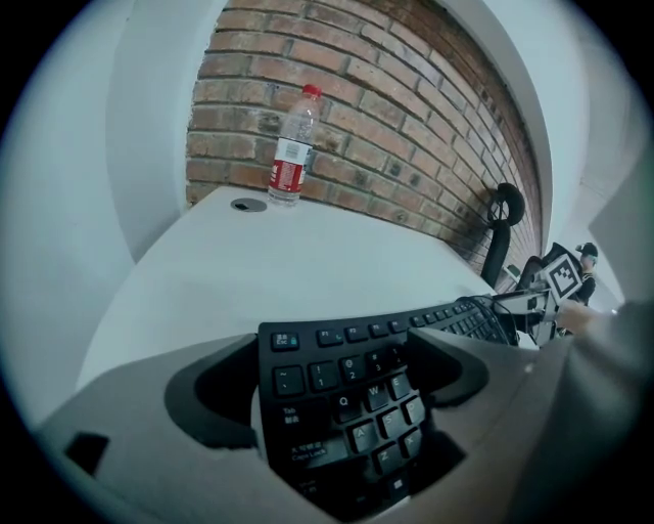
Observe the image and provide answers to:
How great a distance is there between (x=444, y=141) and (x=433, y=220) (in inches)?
10.58

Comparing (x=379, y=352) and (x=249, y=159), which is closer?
(x=379, y=352)

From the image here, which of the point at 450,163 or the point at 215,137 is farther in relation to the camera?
the point at 450,163

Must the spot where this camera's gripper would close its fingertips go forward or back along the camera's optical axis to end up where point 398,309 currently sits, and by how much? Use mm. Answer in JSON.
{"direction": "forward", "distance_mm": 62}

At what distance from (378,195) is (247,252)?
1.200ft

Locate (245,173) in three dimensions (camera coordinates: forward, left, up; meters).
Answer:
(0.292, 0.189, 0.192)

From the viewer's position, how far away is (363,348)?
0.321 feet

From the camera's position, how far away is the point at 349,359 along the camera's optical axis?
90mm

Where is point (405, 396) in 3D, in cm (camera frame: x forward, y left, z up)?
(7.7, -4.9, -9.1)

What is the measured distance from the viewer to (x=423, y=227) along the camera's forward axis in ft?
1.667

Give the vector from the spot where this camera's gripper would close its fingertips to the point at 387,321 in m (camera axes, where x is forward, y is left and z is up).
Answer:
(0.003, -0.037, 0.005)

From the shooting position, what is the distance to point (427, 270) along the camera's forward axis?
28.4cm

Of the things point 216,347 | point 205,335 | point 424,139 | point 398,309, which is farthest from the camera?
point 424,139

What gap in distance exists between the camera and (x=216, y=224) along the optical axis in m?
0.183

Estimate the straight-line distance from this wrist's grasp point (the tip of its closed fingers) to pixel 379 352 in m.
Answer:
0.032

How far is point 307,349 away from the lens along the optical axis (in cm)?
9.0

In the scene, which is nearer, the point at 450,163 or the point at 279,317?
the point at 279,317

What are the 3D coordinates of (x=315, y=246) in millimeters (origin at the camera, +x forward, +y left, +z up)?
(219, 23, 20)

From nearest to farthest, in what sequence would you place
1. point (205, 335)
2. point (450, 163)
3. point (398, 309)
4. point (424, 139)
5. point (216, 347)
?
point (216, 347)
point (205, 335)
point (398, 309)
point (424, 139)
point (450, 163)

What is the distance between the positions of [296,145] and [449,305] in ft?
1.021

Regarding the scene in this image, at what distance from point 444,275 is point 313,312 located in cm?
30.8

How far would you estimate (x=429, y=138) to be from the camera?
312 millimetres

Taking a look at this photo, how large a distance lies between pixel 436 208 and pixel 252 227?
0.563 meters

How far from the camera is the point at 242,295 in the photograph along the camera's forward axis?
123mm

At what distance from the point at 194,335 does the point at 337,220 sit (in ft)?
0.989

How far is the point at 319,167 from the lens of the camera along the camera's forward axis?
0.323 m

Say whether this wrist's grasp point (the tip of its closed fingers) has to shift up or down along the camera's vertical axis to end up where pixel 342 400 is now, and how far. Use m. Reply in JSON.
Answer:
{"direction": "down", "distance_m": 0.028}
